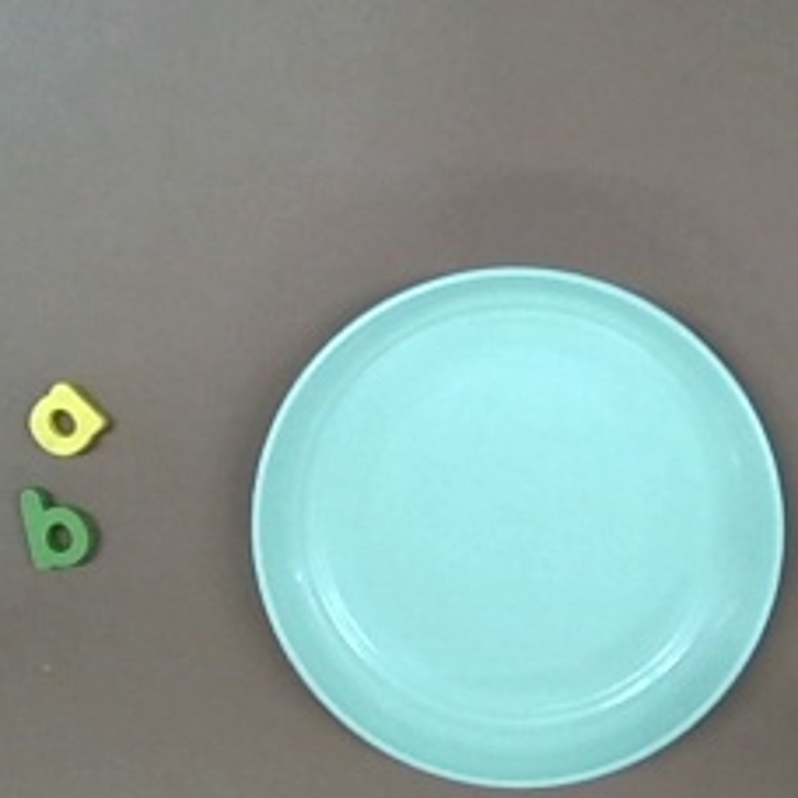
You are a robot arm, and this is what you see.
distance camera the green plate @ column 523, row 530 approx. 527 millimetres
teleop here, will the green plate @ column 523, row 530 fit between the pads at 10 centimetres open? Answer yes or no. no
